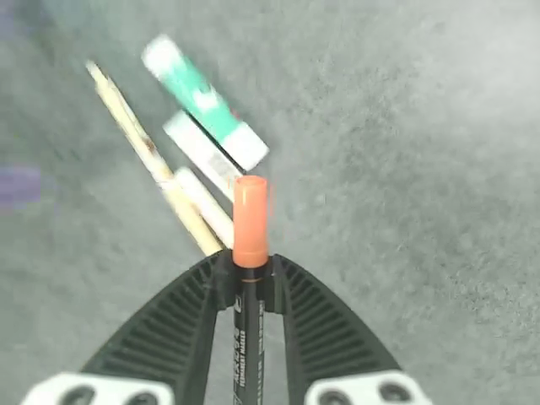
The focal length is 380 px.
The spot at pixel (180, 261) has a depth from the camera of 24.8 cm.
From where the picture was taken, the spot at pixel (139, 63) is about 21.9 cm away.
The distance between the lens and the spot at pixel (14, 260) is 23.6 cm.
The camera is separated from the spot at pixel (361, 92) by 23.7 cm.
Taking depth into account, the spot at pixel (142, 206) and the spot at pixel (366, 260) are 15.3 cm apart.
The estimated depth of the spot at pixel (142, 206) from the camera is 23.8 cm.
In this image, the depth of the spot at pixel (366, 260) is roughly 26.3 cm.
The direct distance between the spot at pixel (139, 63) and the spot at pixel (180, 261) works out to 12.2 cm.
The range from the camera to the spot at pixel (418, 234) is 26.3 cm.
